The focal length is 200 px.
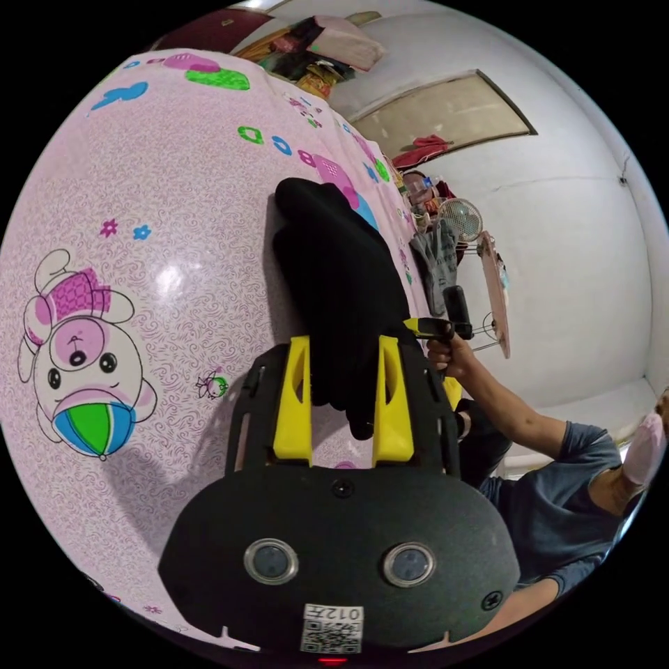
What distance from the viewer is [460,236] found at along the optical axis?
0.912 m

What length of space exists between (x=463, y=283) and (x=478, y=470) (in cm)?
153.2

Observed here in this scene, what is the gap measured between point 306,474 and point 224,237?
21.5 centimetres

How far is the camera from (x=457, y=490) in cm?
4.3

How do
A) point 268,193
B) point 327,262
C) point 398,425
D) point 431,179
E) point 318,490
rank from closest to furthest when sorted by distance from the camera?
point 318,490 → point 398,425 → point 327,262 → point 268,193 → point 431,179

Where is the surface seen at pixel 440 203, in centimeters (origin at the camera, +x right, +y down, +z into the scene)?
(66.3, -87.6, 99.5)

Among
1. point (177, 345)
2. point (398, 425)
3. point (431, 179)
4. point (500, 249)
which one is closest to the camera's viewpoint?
point (398, 425)

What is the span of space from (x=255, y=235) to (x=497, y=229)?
6.407 ft

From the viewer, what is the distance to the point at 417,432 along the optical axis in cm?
6.7

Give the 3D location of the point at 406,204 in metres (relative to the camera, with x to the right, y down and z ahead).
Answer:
(0.414, -0.811, 0.984)

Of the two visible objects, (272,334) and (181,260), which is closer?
(181,260)

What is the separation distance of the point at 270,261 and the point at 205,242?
3.13 inches

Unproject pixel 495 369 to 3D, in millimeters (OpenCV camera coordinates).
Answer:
(1612, 320, 1603)

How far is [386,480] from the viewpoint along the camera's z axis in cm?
4.8

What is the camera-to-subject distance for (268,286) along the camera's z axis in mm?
209

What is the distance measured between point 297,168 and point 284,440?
1.300ft

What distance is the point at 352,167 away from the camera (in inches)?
18.11

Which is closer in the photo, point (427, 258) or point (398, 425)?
point (398, 425)

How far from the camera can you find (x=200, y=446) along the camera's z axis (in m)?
0.127

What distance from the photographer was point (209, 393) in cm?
14.4

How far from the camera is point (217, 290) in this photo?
16.1 centimetres

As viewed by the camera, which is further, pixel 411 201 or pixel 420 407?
pixel 411 201

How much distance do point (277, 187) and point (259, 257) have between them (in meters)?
0.113
